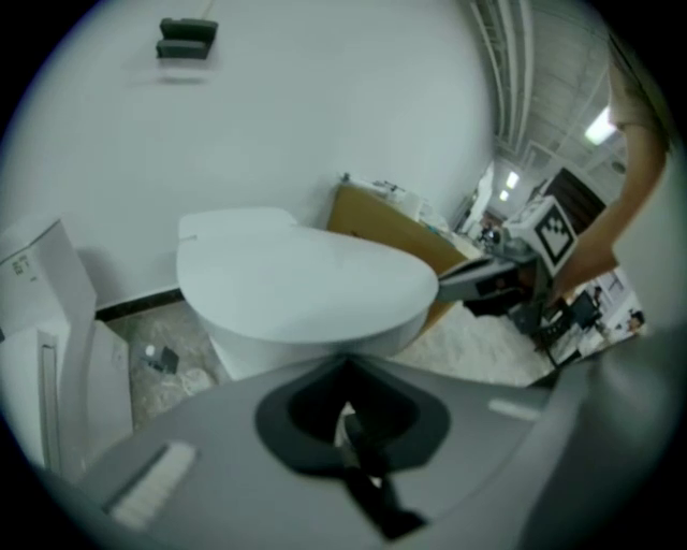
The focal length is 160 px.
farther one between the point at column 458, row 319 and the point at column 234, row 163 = The point at column 458, row 319
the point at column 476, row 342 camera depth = 1176mm
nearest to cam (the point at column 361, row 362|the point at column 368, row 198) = The point at column 361, row 362
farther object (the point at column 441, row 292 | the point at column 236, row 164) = The point at column 236, row 164
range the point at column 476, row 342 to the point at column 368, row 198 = 1519mm
